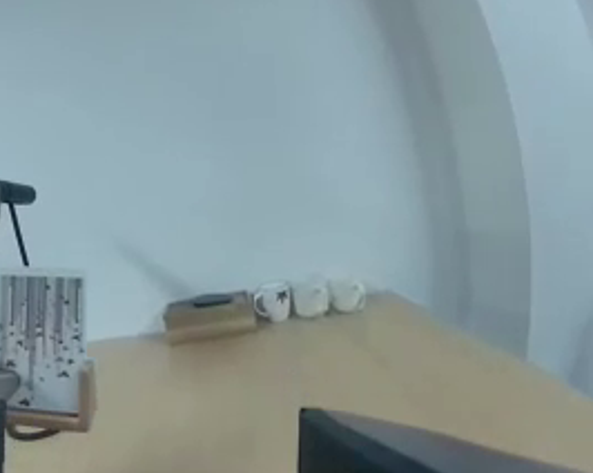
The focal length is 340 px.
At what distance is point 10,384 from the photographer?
0.668 ft

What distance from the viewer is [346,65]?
974 millimetres

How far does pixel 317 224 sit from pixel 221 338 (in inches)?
15.95

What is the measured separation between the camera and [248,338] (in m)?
0.81

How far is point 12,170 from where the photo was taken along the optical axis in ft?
2.36

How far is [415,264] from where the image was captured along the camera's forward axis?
1081 millimetres

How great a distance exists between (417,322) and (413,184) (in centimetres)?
43.6

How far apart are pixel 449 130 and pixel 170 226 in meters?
0.88

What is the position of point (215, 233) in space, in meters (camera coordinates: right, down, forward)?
(-0.214, -0.010, 0.905)

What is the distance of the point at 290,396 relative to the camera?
541 mm

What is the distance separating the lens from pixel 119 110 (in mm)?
803

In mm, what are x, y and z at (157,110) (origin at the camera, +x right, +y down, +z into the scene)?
(-353, -350, 833)

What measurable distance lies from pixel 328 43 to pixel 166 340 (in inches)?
37.19

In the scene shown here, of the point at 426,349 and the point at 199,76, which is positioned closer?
the point at 426,349

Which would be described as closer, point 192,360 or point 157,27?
point 192,360

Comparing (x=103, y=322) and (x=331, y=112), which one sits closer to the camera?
(x=103, y=322)

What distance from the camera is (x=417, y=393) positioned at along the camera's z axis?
0.52 meters

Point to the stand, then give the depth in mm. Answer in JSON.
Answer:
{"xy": [85, 400], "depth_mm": 245}
